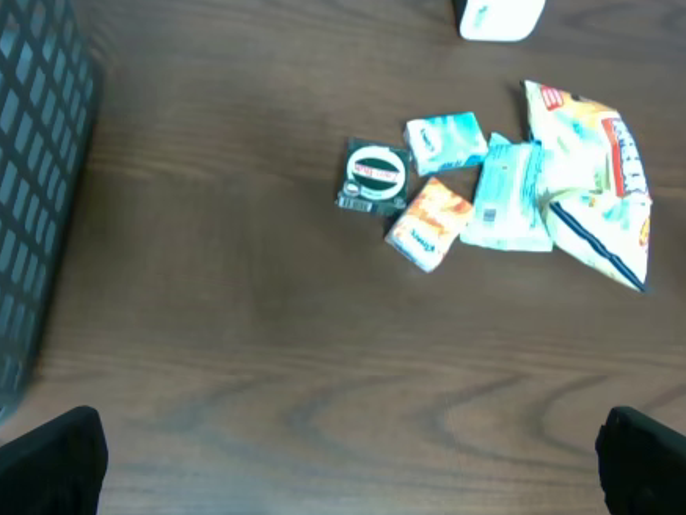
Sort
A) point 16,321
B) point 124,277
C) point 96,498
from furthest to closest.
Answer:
point 124,277 > point 16,321 > point 96,498

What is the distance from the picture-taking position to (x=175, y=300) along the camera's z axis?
443 millimetres

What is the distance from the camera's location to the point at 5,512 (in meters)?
0.070

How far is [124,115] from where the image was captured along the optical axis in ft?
1.630

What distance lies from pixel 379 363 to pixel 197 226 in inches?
8.09

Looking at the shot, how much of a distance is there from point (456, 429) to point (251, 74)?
400mm

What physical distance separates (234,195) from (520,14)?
1.213 feet

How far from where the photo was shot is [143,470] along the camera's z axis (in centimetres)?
39.6

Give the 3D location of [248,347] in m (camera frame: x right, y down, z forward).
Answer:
(-0.080, 0.077, 0.437)

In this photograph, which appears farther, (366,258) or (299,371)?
(366,258)

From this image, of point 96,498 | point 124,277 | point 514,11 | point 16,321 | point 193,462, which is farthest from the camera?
point 514,11

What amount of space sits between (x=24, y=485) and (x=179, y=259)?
0.396 metres

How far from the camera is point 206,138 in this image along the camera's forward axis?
49.9 cm

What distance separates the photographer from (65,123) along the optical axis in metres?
0.392

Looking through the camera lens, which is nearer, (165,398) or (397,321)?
(165,398)

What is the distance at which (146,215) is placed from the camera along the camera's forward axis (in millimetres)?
466

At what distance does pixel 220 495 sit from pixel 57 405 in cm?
14.8

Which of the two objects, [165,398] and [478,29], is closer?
[165,398]

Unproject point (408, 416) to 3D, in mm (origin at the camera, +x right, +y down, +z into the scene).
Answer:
(56, 136, 434)

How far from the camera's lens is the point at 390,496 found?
41.2 centimetres

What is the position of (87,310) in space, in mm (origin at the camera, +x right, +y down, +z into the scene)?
(-217, 45, 432)

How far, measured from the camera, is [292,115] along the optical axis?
519mm

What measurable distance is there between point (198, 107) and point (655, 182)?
49.0 centimetres
